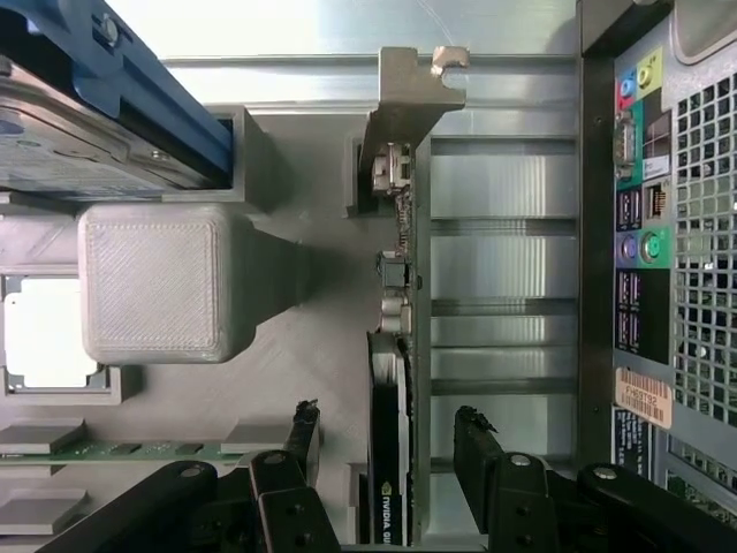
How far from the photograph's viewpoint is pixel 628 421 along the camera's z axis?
209mm

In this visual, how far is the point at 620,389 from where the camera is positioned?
203 mm

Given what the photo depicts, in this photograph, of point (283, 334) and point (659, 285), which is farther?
point (283, 334)

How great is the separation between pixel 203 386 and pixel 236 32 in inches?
6.86

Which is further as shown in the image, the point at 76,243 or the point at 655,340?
the point at 76,243

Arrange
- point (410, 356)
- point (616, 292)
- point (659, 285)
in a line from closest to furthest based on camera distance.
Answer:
point (410, 356) < point (659, 285) < point (616, 292)

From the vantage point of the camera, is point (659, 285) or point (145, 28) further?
point (145, 28)

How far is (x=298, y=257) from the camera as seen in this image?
0.717 ft

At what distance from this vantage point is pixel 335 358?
0.726 feet

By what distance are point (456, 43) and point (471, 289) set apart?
0.121 metres

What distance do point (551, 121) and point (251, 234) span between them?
18.5cm

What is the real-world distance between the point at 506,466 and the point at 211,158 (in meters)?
0.136

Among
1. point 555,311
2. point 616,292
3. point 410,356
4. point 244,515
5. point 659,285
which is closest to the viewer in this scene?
point 244,515

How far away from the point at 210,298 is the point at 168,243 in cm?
1.2

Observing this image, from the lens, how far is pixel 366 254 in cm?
21.9

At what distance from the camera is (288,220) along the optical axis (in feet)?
0.715

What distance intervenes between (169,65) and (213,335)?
0.199m

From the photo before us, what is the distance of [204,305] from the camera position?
0.255 ft

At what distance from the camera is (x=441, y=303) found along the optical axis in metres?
0.227

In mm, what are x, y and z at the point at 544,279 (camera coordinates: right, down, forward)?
(88, -1, 225)

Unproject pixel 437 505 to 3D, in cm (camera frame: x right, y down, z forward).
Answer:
(3.6, 11.4, 23.1)

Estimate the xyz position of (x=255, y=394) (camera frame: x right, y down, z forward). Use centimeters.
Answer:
(-5.5, 5.5, 22.2)

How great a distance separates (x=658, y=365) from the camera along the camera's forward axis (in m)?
0.177
